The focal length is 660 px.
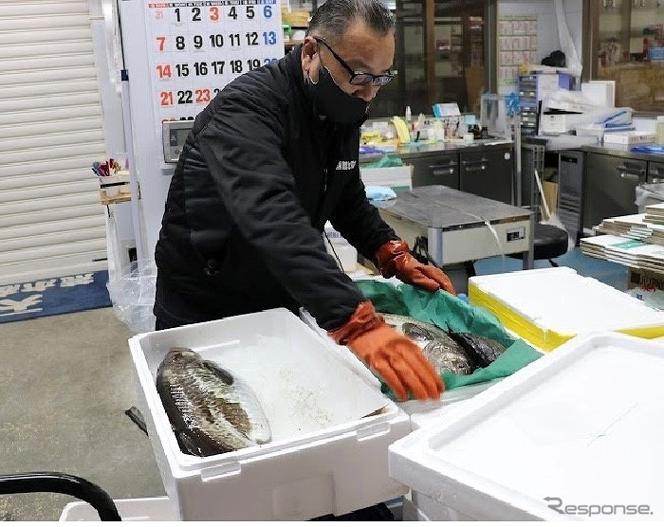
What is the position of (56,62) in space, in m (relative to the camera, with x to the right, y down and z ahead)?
(-2.46, -1.80, 5.94)

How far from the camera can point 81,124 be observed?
612 centimetres

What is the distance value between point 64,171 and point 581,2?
5341mm

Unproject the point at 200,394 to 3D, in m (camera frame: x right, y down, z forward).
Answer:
(-0.25, 0.25, 1.27)

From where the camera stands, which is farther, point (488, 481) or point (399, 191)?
point (399, 191)

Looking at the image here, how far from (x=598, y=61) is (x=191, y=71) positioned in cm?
534

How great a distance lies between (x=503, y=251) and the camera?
11.6 feet

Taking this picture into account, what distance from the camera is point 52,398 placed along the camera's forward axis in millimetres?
3854

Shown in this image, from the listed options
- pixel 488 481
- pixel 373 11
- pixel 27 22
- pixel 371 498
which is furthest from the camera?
pixel 27 22

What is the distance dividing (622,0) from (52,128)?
550cm

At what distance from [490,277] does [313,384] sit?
0.77m

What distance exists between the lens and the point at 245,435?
3.86ft

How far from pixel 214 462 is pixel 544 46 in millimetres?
7017

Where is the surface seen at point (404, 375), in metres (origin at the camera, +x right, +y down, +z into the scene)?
(0.13, 0.20, 1.20)

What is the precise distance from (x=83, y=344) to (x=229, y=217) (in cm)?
340

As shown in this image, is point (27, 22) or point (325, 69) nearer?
point (325, 69)

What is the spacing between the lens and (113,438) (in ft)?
11.2

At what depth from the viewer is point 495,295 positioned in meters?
1.78

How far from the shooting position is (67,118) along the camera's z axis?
6086 mm

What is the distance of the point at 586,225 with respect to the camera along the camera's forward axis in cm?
588

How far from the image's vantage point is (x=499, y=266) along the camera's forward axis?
5.29 m

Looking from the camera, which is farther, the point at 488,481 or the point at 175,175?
the point at 175,175

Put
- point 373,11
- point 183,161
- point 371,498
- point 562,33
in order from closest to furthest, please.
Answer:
point 371,498, point 373,11, point 183,161, point 562,33
